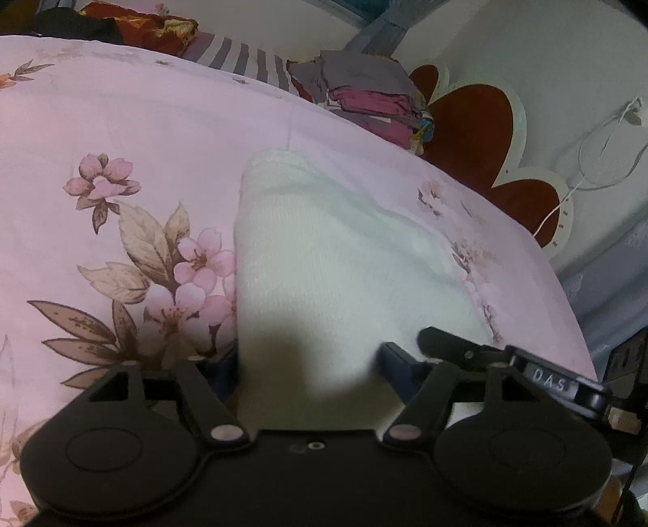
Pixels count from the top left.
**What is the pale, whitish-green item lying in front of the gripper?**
It is a folded cloth, like a towel.

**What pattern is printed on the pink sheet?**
Flowers and leaves

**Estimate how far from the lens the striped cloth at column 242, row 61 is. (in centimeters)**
Looks like 107.8 cm.

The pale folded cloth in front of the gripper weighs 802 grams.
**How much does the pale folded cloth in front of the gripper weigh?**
It weighs 802 grams.

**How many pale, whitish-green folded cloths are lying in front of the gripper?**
There is one.

